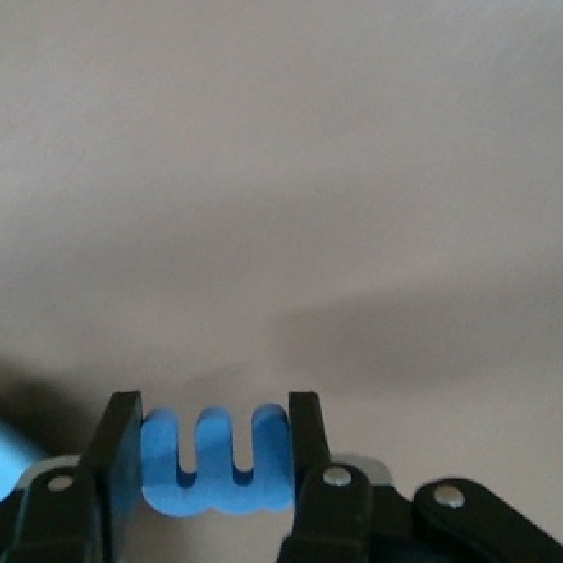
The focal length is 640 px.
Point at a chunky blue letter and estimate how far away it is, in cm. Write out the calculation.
Pixel: (214, 465)
Opposite edges: (214, 408), (219, 511)
Apparent size = sqrt((219 - 214)^2 + (511 - 408)^2) = 103 px
Actual size ≈ 2.2 cm
Depth = focal length * actual size / apparent size = 640 * 2.2 / 103 = 13.7 cm
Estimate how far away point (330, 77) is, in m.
0.203
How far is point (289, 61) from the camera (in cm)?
20.4
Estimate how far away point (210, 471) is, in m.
0.143
